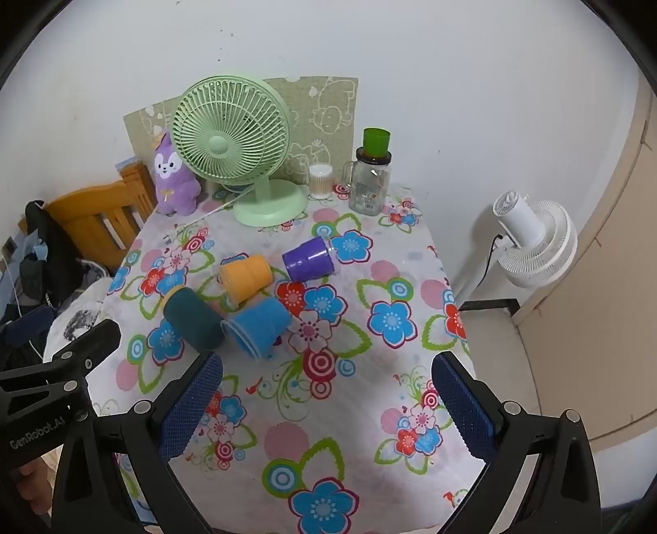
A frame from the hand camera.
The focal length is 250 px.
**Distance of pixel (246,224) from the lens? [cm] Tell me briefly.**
The camera is separated from pixel (246,224) by 52.7 centimeters.

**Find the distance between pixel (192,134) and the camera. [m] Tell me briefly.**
Along the camera's viewing axis, pixel (192,134) is 0.312 meters out.

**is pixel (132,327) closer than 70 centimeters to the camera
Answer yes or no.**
Yes.

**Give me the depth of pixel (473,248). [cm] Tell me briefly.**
Pixel (473,248) sits 84.1 centimeters from the camera.

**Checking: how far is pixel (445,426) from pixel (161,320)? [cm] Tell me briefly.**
Straight-line distance, pixel (445,426) to pixel (161,320): 49.0 centimeters.

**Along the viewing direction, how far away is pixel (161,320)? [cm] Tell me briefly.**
The distance from the camera to pixel (161,320) is 37.9 centimeters.

